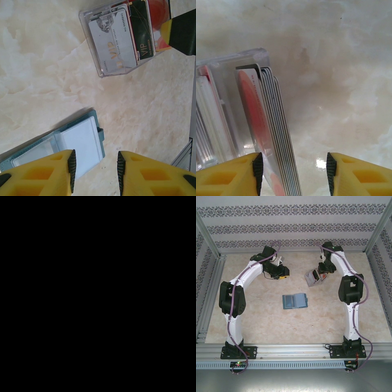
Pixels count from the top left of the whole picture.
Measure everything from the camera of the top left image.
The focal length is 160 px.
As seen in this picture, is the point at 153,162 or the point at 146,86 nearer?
the point at 153,162

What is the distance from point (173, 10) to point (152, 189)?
1.575ft

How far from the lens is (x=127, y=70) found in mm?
257

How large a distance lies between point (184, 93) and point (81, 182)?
0.46 meters

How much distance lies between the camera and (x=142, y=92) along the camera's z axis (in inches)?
15.04

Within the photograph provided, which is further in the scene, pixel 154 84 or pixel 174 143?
pixel 174 143

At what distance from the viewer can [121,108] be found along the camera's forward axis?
0.34m

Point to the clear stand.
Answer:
[103, 72]

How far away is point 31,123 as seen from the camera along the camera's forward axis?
0.21m

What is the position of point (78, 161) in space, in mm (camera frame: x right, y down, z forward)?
(-32, 105, 262)

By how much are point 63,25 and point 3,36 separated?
0.262 feet

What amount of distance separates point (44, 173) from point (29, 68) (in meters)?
0.16

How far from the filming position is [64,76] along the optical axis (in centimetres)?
23.5

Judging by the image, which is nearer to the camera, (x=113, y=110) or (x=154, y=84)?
(x=113, y=110)

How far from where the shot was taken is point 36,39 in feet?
0.65

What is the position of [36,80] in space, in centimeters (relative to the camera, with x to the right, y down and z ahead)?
(-8.0, -2.3, 20.7)

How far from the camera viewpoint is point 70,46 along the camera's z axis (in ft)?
0.77

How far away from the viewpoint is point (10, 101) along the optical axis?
0.622ft
